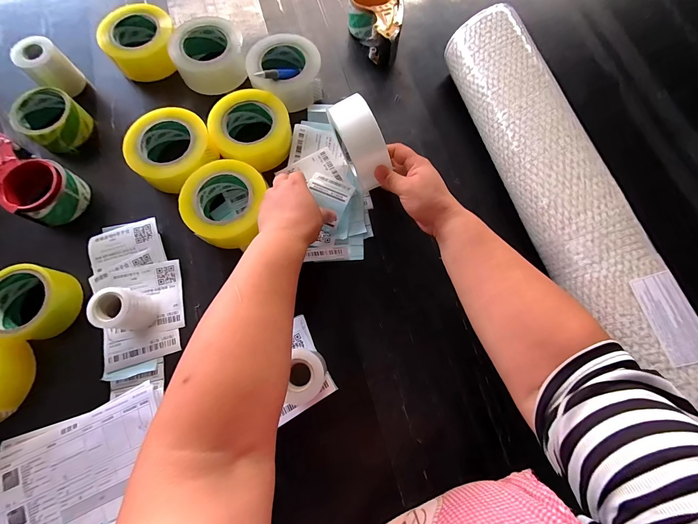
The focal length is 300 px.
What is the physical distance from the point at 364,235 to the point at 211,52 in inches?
17.52

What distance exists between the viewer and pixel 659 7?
62.9cm

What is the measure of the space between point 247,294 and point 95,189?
0.413 m

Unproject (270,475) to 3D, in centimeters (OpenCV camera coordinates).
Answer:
(-6.6, 17.8, 24.8)

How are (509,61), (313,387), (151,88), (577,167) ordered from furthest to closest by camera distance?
1. (151,88)
2. (509,61)
3. (577,167)
4. (313,387)

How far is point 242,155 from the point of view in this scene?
46.6cm

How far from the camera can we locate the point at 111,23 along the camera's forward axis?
514 mm

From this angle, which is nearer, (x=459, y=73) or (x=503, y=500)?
(x=503, y=500)

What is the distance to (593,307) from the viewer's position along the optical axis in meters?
0.369

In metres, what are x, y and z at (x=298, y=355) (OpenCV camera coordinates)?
(-0.059, 0.109, 0.350)

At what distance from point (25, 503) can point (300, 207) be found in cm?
48.1

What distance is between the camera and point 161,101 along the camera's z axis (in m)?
0.555

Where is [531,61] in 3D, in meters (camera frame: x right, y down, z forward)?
(0.262, -0.287, 0.428)

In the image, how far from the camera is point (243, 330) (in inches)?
10.05

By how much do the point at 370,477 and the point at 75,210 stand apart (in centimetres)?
57.5

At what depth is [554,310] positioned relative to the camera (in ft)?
0.976

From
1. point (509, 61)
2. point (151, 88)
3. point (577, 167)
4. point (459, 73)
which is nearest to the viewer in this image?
point (577, 167)

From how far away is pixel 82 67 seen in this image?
57.5 cm

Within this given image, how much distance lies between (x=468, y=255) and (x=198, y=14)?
0.687 metres

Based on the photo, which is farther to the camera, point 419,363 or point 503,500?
point 419,363

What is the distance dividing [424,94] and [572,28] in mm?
360

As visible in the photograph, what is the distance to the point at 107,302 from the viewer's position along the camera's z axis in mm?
378

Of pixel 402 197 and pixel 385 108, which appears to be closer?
pixel 402 197
